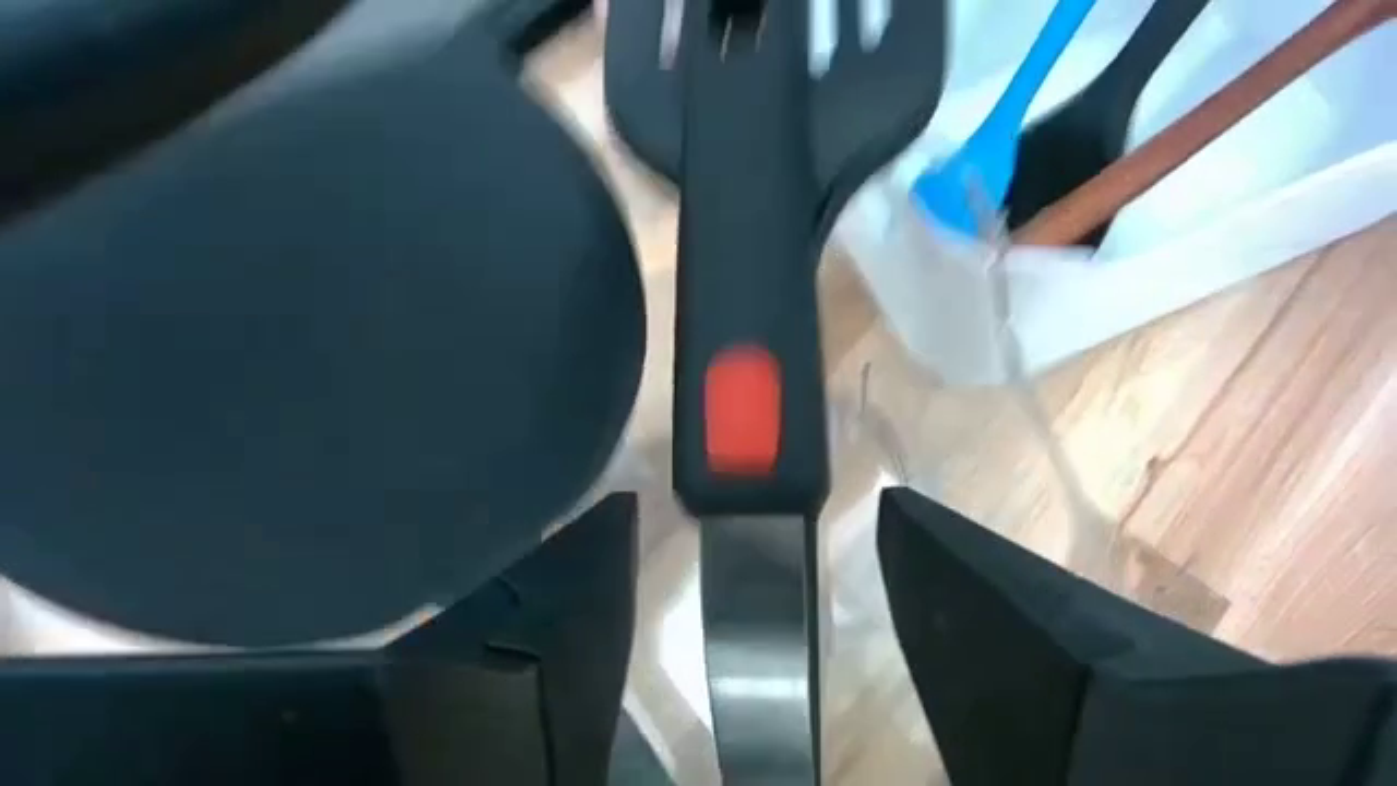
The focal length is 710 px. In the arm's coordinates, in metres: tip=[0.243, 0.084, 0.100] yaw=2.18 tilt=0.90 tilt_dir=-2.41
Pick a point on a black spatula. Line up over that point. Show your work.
Black spatula: pixel (306, 328)
Going straight down, the gripper lands at: (770, 533)
Offset right in the image ≈ -0.076 m
Offset up in the image ≈ 0.032 m
Image right, in the arm's axes = (cos(yaw), sin(yaw)) = (cos(2.18), sin(2.18)) = (-0.572, 0.820)
Image up, in the arm's axes = (-sin(yaw), cos(yaw)) = (-0.820, -0.572)
Move = offset right × image right + offset up × image up = -0.076 × (-0.572, 0.820) + 0.032 × (-0.820, -0.572) = (0.017, -0.081) m
Target = tip + move = (0.243, 0.084) + (0.017, -0.081) = (0.260, 0.003) m
Length of the move = √(0.017² + (-0.081)²) = 0.083 m
Already lined up (within 0.02 m)? 0.083 ≥ 0.02, so no
